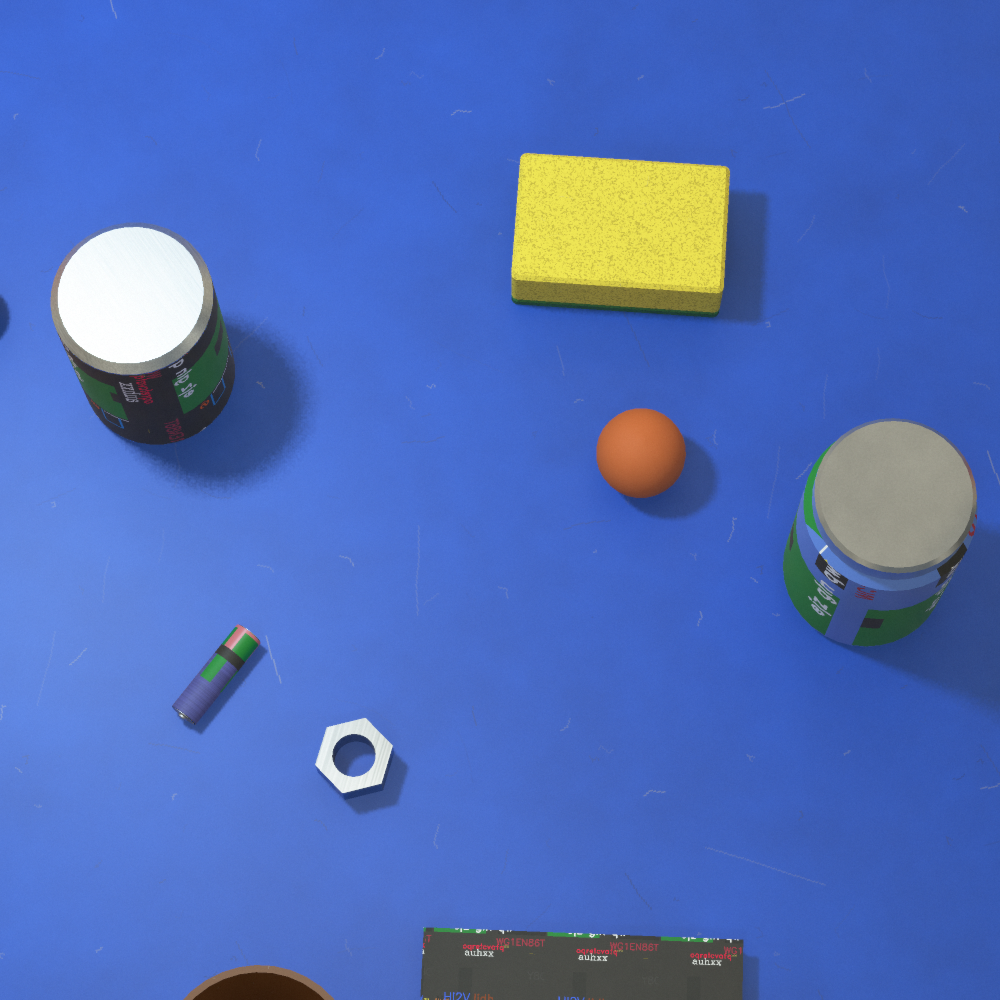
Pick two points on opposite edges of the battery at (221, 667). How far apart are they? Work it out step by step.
Actual size ≈ 5.2 cm
Opposite edges: (181, 718), (250, 632)
Size in the image = √((250 − 181)² + (718 − 632)²) = 110 px
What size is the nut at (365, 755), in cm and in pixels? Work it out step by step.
Actual size ≈ 3.7 cm
Opposite edges: (316, 768), (393, 749)
Size in the image = √((393 − 316)² + (768 − 749)²) = 79 px
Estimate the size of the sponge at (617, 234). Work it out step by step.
Actual size ≈ 10.2 cm
Opposite edges: (515, 228), (725, 242)
Size in the image = √((725 − 515)² + (242 − 228)²) = 210 px
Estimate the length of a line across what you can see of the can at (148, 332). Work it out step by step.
Actual size ≈ 7.1 cm
Opposite edges: (69, 359), (219, 309)
Size in the image = √((219 − 69)² + (359 − 309)²) = 158 px
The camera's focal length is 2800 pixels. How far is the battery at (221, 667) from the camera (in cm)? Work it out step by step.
Distance = focal length × actual size ÷ size in the image = 2800 × 5.2 ÷ 110 = 132.4 cm
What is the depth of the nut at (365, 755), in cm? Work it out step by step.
Distance = focal length × actual size ÷ size in the image = 2800 × 3.7 ÷ 79 = 131.1 cm
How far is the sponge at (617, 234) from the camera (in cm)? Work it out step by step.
Distance = focal length × actual size ÷ size in the image = 2800 × 10.2 ÷ 210 = 136.0 cm
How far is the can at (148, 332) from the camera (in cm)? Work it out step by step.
Distance = focal length × actual size ÷ size in the image = 2800 × 7.1 ÷ 158 = 125.8 cm
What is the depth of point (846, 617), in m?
1.28
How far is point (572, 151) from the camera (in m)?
1.41
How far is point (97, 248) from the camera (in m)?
1.27
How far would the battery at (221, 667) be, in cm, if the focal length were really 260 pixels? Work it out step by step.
Distance = focal length × actual size ÷ size in the image = 260 × 5.2 ÷ 110 = 12.3 cm
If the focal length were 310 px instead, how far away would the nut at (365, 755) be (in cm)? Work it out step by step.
Distance = focal length × actual size ÷ size in the image = 310 × 3.7 ÷ 79 = 14.5 cm
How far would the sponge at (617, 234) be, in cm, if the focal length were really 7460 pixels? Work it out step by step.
Distance = focal length × actual size ÷ size in the image = 7460 × 10.2 ÷ 210 = 362.3 cm
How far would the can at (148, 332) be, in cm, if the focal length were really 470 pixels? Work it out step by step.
Distance = focal length × actual size ÷ size in the image = 470 × 7.1 ÷ 158 = 21.1 cm
